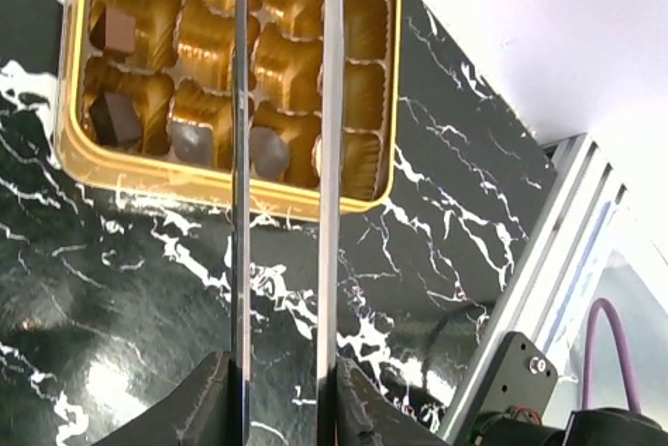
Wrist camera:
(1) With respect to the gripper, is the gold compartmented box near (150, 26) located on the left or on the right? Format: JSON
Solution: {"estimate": "left"}
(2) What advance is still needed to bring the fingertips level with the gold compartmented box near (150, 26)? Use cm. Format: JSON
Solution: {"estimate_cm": 21.1}
